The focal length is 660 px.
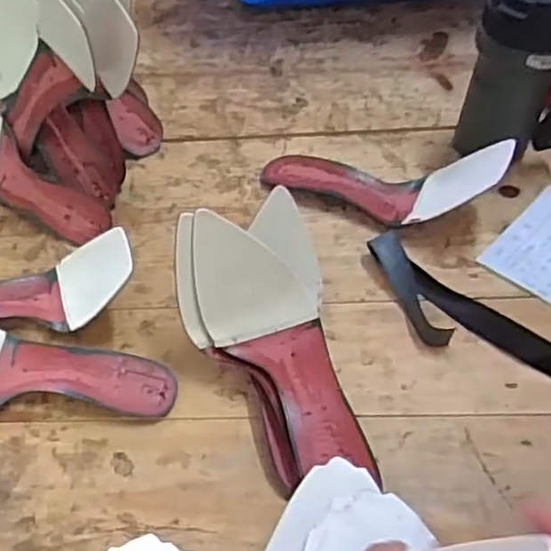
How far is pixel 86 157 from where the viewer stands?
0.694 metres

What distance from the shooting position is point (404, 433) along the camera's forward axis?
550 mm

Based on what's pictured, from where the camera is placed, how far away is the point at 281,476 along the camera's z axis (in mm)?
501

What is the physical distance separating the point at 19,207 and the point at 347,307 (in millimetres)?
364

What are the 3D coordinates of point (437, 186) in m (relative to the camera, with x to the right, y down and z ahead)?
(0.158, -0.086, 0.700)

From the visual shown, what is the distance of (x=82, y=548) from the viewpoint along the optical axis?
465 mm

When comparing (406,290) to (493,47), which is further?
(493,47)

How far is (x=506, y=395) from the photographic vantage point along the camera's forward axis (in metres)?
0.572

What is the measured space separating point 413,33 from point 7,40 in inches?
21.40

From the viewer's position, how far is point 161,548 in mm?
465

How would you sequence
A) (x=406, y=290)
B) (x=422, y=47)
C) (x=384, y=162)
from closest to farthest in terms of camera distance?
(x=406, y=290) < (x=384, y=162) < (x=422, y=47)

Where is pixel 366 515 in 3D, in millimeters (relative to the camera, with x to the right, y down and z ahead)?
(62, 171, 470)

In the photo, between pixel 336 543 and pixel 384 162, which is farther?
pixel 384 162

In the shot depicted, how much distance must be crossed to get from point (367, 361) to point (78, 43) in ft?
1.249

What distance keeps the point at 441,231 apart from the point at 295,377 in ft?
0.829

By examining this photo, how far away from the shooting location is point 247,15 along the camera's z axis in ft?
3.217

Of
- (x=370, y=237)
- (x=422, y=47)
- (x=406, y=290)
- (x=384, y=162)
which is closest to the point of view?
(x=406, y=290)

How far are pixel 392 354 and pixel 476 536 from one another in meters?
0.163

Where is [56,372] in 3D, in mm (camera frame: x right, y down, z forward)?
(-190, 84, 550)

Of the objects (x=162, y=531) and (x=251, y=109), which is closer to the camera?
(x=162, y=531)

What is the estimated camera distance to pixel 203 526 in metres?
0.481

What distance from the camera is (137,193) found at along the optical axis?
0.722 m

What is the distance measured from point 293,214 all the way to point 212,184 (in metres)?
0.162
